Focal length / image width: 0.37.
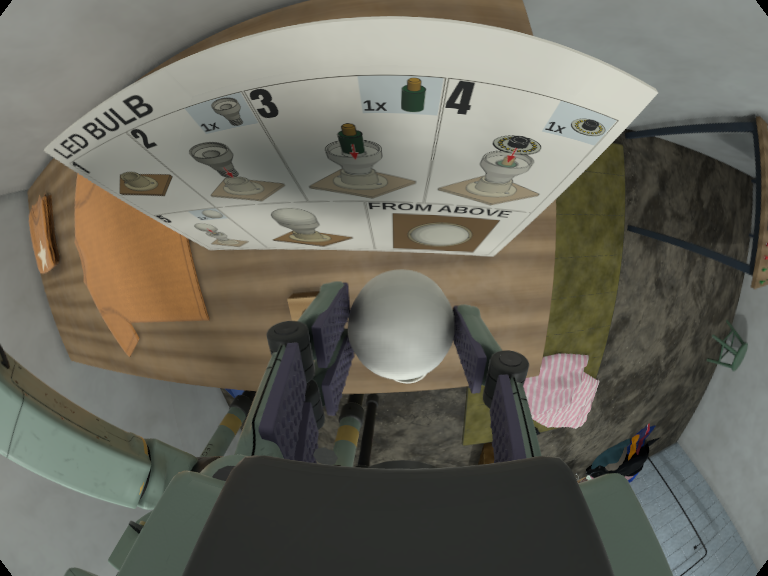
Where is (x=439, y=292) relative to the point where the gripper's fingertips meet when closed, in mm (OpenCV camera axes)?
(18, -21, 1)

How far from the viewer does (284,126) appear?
13.9 centimetres

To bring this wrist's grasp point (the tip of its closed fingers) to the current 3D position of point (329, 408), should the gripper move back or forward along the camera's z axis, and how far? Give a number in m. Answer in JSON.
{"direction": "back", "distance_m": 0.021}

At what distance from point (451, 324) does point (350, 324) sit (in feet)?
0.156

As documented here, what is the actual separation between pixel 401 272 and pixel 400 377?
0.167ft

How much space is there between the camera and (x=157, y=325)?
1.465 ft

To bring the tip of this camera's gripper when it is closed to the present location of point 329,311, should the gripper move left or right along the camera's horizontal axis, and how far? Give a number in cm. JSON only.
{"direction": "left", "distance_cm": 2.9}

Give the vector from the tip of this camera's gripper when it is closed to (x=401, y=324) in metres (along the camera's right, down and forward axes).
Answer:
(-0.001, -0.008, -0.012)

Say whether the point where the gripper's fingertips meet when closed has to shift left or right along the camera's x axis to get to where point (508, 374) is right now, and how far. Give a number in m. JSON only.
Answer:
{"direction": "right", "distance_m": 0.034}

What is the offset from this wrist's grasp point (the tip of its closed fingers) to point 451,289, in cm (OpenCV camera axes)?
(8.6, -2.1, 25.7)

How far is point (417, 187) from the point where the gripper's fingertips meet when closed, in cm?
12.7

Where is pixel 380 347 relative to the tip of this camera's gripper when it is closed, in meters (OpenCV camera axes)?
(-0.010, 0.002, -0.009)

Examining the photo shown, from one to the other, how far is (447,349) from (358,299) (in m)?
0.049

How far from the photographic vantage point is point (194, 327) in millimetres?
438

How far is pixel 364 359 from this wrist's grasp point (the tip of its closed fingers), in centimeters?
2.0

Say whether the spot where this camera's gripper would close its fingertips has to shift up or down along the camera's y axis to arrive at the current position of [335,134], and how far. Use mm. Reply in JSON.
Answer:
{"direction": "up", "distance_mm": 114}

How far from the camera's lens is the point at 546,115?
11.3 centimetres

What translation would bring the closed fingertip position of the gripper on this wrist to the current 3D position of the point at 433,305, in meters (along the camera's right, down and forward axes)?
(0.014, -0.016, -0.007)

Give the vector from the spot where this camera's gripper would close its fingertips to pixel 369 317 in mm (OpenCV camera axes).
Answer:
(-15, -11, -8)

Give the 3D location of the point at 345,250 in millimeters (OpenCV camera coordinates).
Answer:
(-52, -50, 377)
